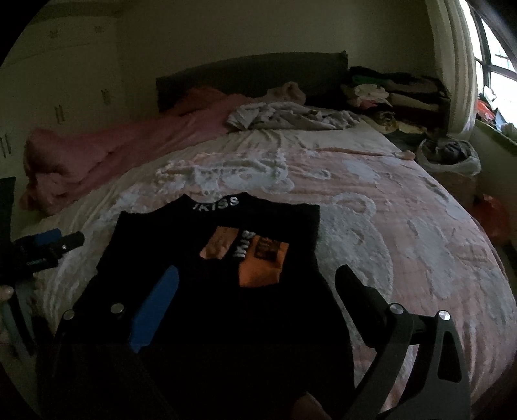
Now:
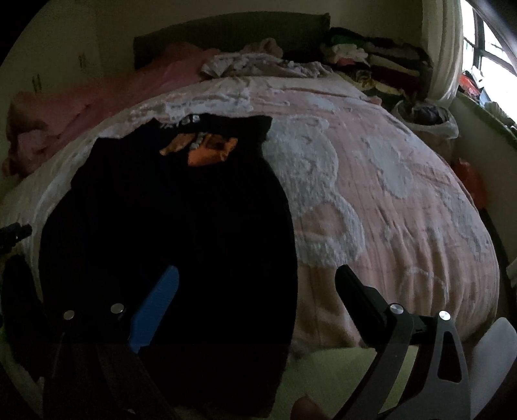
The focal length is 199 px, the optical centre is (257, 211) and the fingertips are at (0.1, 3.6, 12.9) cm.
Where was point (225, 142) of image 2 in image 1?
[276, 250]
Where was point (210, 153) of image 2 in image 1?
[263, 270]
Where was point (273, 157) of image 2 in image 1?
[327, 267]
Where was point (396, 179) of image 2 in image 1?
[443, 275]
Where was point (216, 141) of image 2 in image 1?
[266, 247]
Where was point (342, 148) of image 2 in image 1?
[395, 245]
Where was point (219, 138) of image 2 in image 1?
[269, 243]
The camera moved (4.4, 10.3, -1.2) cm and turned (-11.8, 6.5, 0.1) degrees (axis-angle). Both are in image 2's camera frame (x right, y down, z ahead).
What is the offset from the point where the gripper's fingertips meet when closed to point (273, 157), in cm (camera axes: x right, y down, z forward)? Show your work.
Match in image 1: (327, 267)
Lens distortion: too large to triangulate
Depth by eye ≈ 28.3 cm
Right of the camera ≈ 2.3 cm
Down from the camera ≈ -8.0 cm
From the fingertips = (right, down, depth) - fingertips = (2.3, -8.0, 28.3) - (0.1, 3.6, 12.9) = (2.2, -11.6, 15.4) cm
Between the fingers? no
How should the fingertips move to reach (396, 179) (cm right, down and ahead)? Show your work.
Match in image 1: (443, 275)
Lens distortion: too large to triangulate
Depth by eye ≈ 24.6 cm
Right of the camera ≈ 21.4 cm
Down from the camera ≈ -4.9 cm
From the fingertips = (right, down, depth) - fingertips = (21.4, -4.9, 24.6) - (0.1, 3.6, 12.9) = (21.3, -8.5, 11.7) cm
Between the fingers? no
